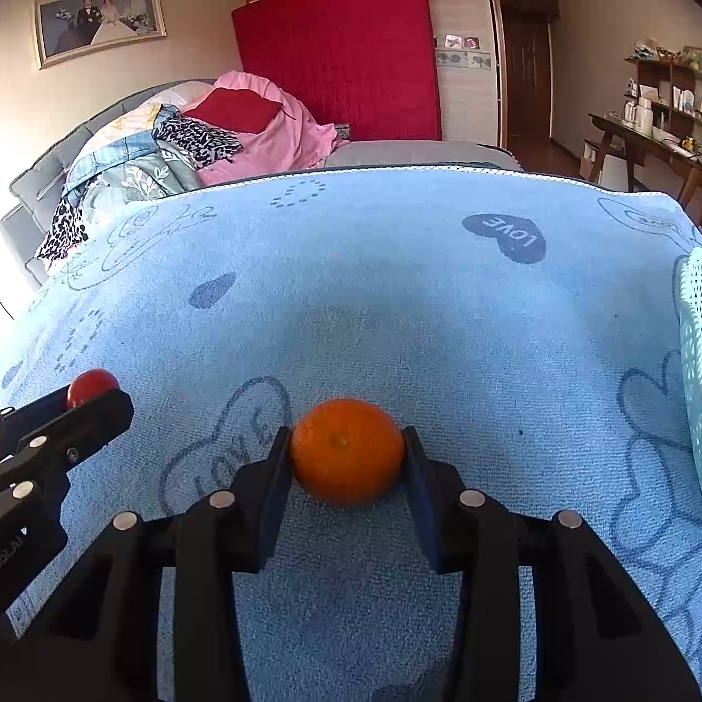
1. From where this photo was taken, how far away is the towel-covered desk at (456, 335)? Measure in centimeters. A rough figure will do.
16
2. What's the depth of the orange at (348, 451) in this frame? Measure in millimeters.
98
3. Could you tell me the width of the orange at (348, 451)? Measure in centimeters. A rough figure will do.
4
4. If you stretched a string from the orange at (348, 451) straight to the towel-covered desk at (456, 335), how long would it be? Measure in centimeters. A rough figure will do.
9
